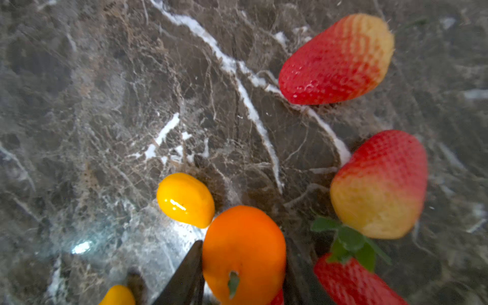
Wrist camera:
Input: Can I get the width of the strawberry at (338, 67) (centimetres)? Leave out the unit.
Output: 3.9
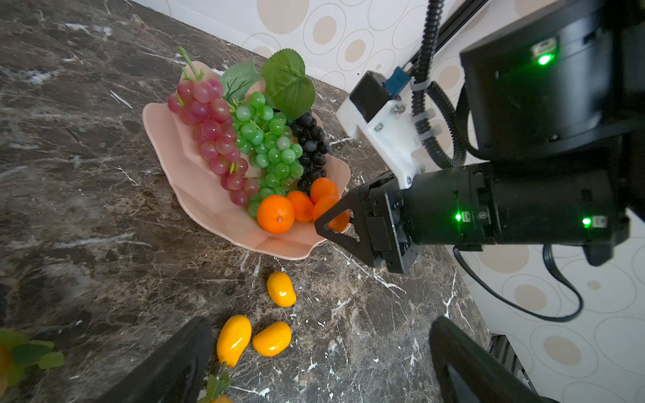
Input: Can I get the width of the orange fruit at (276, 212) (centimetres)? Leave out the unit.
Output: 4.2
